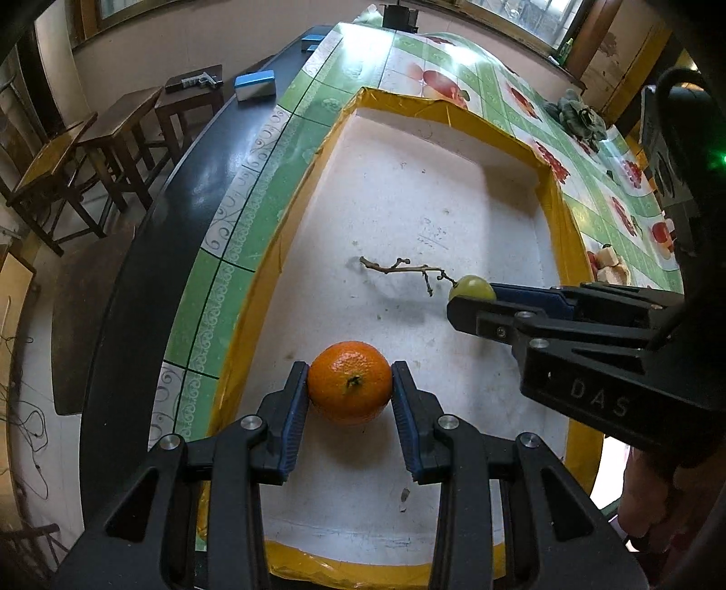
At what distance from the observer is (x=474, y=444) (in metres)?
0.065

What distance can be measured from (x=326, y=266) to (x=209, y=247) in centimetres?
6.4

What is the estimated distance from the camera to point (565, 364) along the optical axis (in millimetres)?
56

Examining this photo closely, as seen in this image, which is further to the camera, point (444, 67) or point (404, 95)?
point (444, 67)

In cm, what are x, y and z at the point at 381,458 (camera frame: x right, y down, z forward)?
(1.6, 7.8, 11.9)

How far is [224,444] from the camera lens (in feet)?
0.213

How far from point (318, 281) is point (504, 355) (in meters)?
0.122

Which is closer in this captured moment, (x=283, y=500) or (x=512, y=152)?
(x=283, y=500)

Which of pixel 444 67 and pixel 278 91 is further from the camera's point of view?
pixel 444 67

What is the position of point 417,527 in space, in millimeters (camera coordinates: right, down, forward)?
(35, 119, 105)

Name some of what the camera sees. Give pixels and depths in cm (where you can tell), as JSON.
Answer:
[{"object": "yellow-rimmed tray", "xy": [291, 227]}, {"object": "mandarin", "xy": [350, 382], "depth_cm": 10.2}, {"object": "green grape", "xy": [472, 287], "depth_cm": 13.9}]

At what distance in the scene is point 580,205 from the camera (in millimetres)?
255

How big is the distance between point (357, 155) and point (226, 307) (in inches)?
5.48

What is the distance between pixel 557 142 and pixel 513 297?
43.8 cm

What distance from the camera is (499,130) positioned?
178 mm

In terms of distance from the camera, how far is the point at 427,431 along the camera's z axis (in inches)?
2.92

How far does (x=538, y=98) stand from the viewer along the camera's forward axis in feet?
1.357

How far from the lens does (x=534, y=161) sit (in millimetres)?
188
